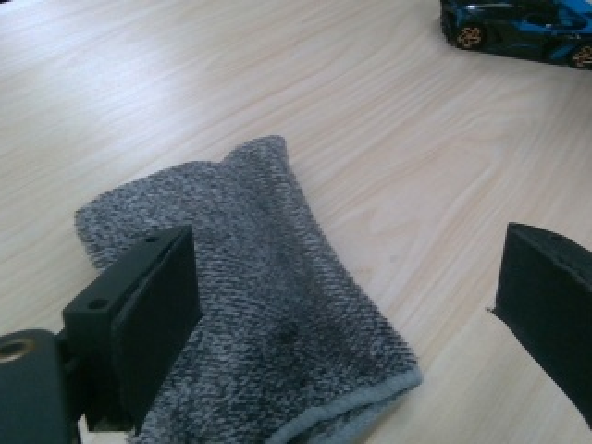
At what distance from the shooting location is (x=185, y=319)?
9.1cm

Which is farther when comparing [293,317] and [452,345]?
[452,345]

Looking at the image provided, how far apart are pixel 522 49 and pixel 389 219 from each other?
20.6cm

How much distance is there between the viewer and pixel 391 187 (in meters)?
0.226

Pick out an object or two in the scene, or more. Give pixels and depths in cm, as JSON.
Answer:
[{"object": "grey cloth", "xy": [258, 298], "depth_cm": 14.1}, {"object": "counter", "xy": [56, 111], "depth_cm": 25.4}]

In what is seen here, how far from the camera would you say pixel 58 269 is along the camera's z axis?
190 mm

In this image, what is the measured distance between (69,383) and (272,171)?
0.126m

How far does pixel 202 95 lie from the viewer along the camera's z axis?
0.880 ft

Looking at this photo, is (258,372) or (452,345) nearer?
(258,372)

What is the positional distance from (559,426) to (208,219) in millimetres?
163

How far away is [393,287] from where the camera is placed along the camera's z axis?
189 millimetres

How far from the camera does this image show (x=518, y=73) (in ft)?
0.984

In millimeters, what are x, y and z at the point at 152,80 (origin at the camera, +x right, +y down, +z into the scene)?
(-97, -96, 276)

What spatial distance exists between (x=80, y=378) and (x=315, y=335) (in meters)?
0.090

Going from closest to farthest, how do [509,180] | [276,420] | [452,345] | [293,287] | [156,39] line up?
[276,420]
[293,287]
[452,345]
[509,180]
[156,39]

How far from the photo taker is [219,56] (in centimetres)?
29.6

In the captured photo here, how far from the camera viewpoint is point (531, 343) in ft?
0.272

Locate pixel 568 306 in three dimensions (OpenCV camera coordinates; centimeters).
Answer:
(5.0, 1.6, 7.2)
